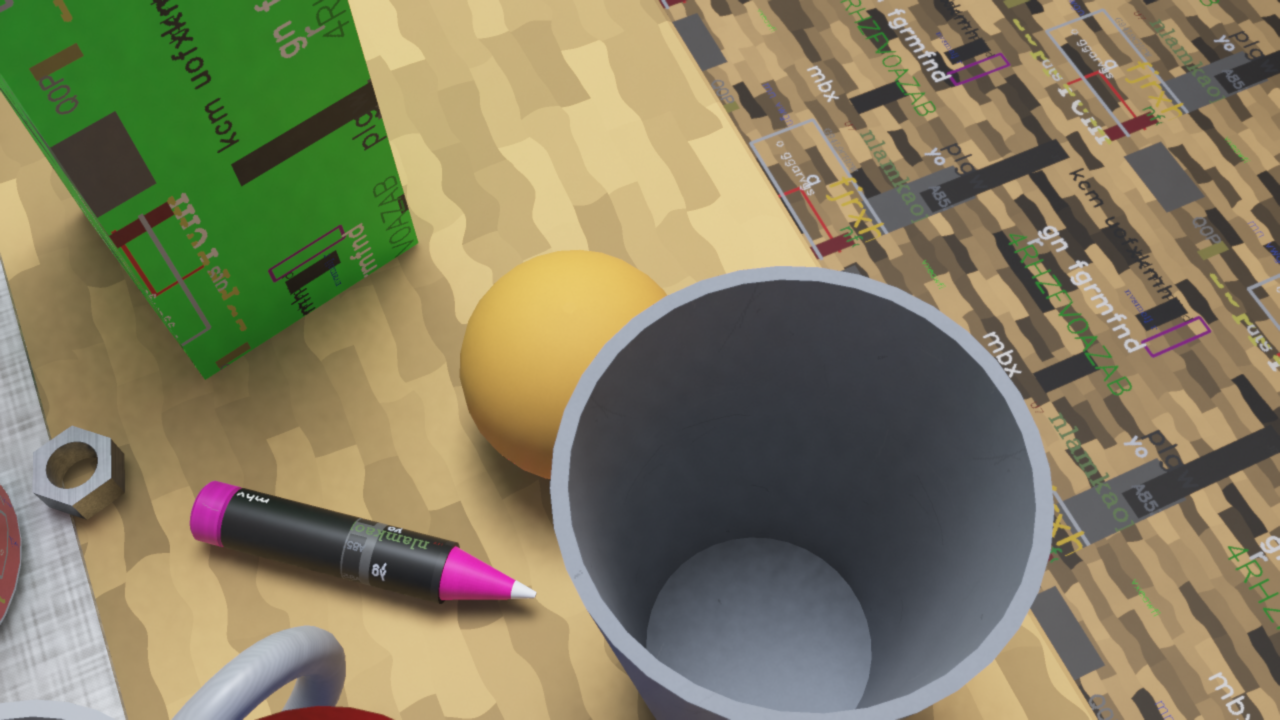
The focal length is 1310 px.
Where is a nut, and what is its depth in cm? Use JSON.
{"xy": [67, 455], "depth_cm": 33.7}
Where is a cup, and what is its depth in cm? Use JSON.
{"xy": [800, 500], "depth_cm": 30.9}
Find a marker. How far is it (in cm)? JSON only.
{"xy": [345, 546], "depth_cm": 31.6}
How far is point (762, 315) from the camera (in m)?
0.25
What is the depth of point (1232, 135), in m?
1.33
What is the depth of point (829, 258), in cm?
126.5
